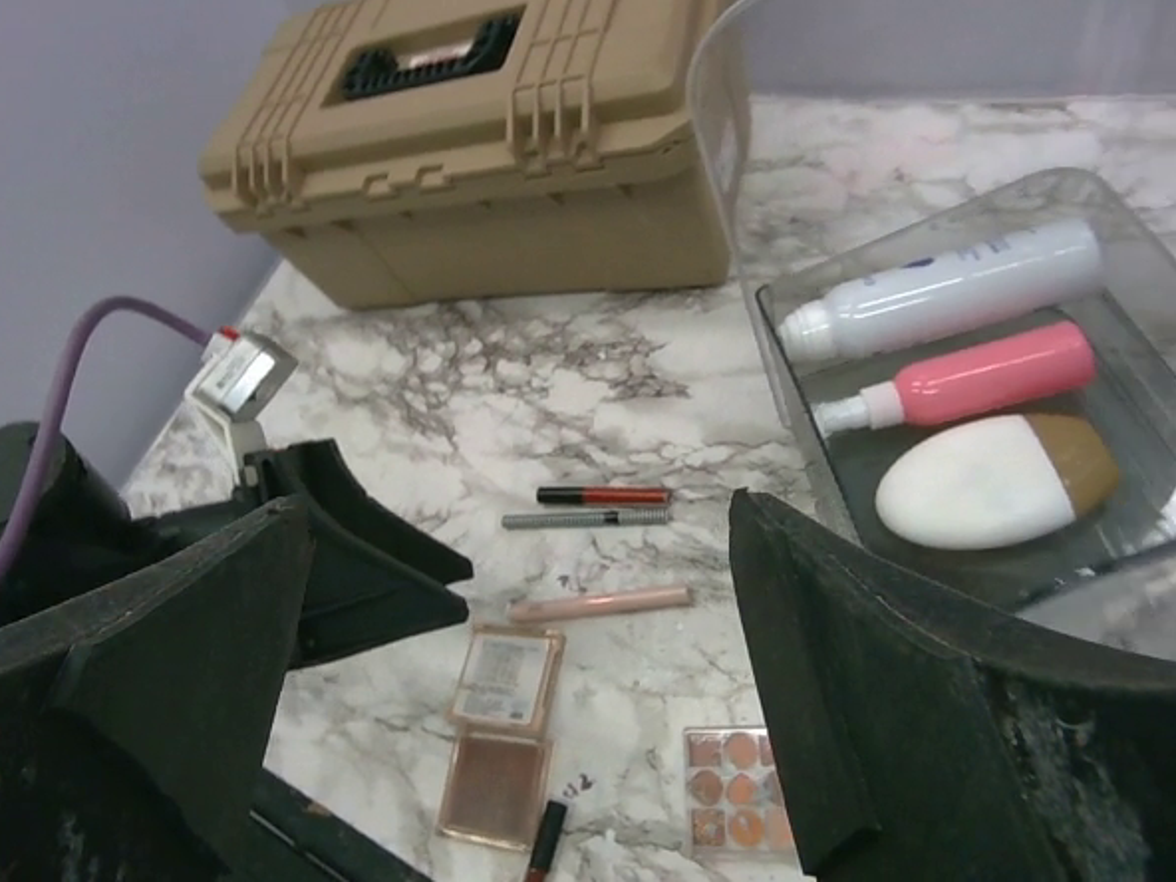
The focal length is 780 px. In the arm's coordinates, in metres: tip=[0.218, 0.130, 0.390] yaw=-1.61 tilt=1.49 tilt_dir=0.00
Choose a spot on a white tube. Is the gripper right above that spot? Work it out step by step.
White tube: pixel (994, 281)
Going straight down, the gripper lands at: (795, 800)
Gap right in the image ≈ 0.157 m
Gap up in the image ≈ 0.206 m
Image right, in the arm's axes = (cos(yaw), sin(yaw)) = (cos(-1.61), sin(-1.61)) = (-0.039, -0.999)
Image up, in the arm's axes = (-sin(yaw), cos(yaw)) = (0.999, -0.039)
Move = gap right · image right + gap up · image up = 0.157 · (-0.039, -0.999) + 0.206 · (0.999, -0.039) = (0.200, -0.165) m
New position = tip + move = (0.218, 0.130) + (0.200, -0.165) = (0.418, -0.035) m
Distance to move = √(0.200² + (-0.165)²) = 0.259 m
Lined up (within 0.02 m)? 0.259 ≥ 0.02, so no
